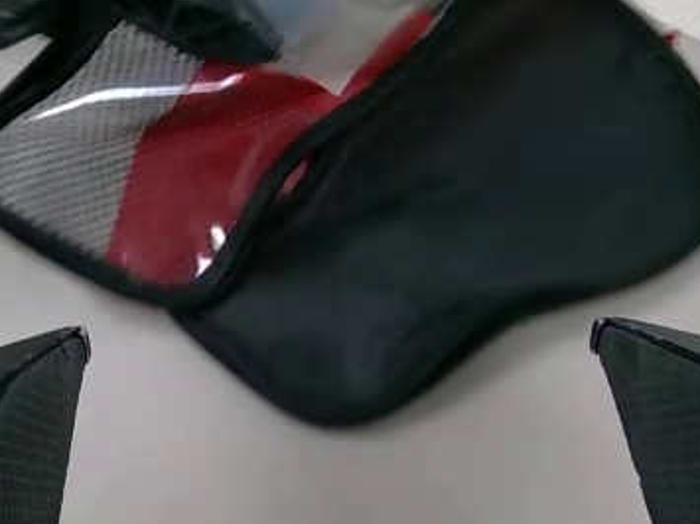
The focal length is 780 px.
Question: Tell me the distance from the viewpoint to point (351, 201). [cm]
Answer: The depth is 34.6 centimeters.

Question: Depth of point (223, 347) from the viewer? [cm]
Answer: That's 30.0 centimeters.

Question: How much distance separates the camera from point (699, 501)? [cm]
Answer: Looks like 8.5 centimeters.

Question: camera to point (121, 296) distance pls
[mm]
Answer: About 312 millimeters.

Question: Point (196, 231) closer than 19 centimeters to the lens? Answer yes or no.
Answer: No.

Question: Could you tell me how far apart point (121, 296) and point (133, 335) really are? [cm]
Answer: I get 1.8 centimeters.

